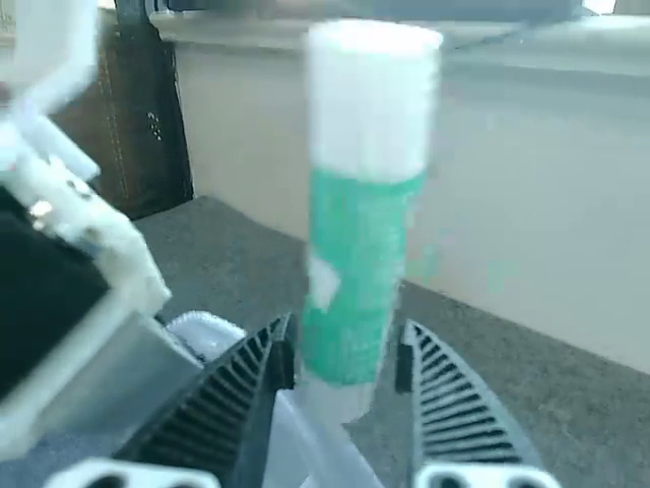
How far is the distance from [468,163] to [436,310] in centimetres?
15.3

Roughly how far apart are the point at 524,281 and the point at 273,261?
0.282m

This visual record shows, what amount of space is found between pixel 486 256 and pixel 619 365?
0.148 meters

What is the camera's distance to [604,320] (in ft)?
1.334

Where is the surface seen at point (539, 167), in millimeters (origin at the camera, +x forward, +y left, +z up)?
(389, -171, 65)

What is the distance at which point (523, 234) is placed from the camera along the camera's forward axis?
1.386 ft

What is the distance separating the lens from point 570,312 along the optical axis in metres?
0.423

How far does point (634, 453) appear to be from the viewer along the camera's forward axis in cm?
32.7

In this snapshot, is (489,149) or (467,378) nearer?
(467,378)

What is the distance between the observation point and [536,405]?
14.45 inches

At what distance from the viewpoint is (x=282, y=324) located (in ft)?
0.400

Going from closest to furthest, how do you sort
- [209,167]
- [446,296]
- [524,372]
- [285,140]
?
1. [524,372]
2. [446,296]
3. [285,140]
4. [209,167]

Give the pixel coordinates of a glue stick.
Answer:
(366, 202)

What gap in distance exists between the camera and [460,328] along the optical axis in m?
0.452

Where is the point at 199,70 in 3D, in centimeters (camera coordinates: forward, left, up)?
(63.0, 18.8, 23.8)

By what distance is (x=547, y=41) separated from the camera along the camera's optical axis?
35.5 centimetres

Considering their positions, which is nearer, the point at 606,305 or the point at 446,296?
the point at 606,305

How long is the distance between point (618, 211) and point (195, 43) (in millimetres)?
535
